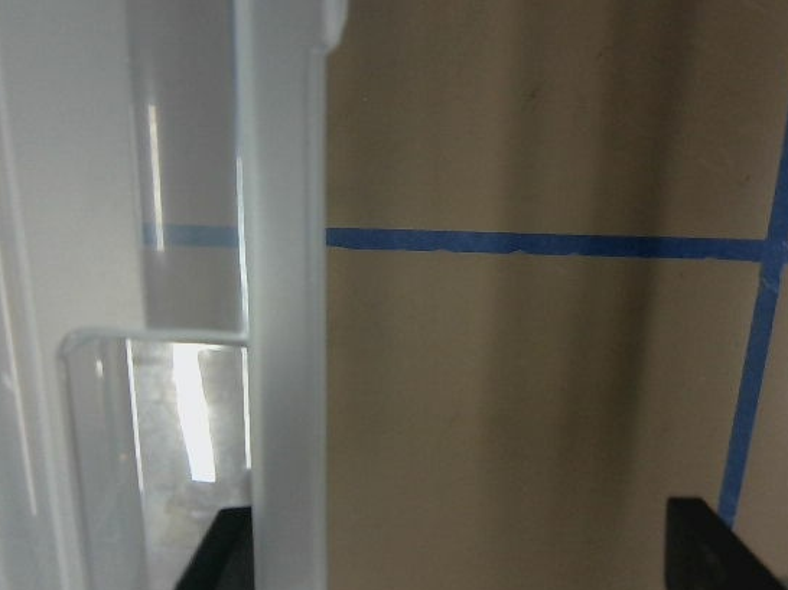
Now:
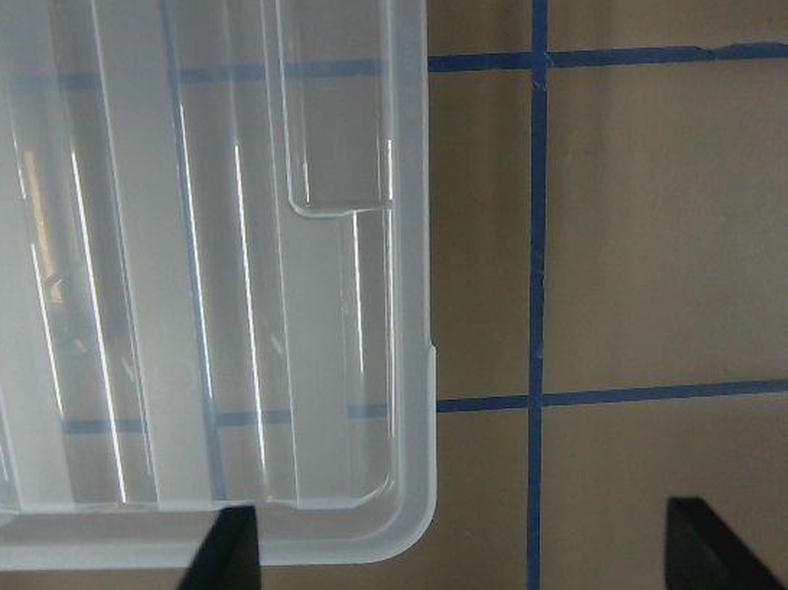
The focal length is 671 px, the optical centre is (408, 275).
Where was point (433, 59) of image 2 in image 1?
[625, 240]
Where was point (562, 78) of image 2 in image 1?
out of view
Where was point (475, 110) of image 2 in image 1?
[674, 309]
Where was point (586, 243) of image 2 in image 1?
out of view
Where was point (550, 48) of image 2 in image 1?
out of view
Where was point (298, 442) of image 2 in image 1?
out of view
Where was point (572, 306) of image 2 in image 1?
[764, 561]
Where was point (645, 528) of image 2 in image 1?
out of view
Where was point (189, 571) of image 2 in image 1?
on the gripper
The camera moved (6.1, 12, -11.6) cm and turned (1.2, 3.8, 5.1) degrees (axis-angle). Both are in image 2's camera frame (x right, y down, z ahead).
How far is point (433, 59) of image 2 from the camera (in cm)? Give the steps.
In image 1: (625, 240)
Lens distortion: small
With the camera's turn undone = (625, 240) rotated by (-1.2, -3.8, -5.1) degrees = (573, 238)
Parallax in y = 238 − 59 = 179 px
Pixels from centre = 238 − 275 = -37 px
Depth = (focal length × move down − pixels from centre × move ahead) ÷ parallax = (671 × 12 − (-37) × (-11.6)) ÷ 179 = (8052 − 429.2) ÷ 179 = 7622.8 ÷ 179 = 42.6 cm
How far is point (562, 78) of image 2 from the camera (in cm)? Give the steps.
In image 1: out of view, so can't triangulate
Depth ≈ 43.5 cm
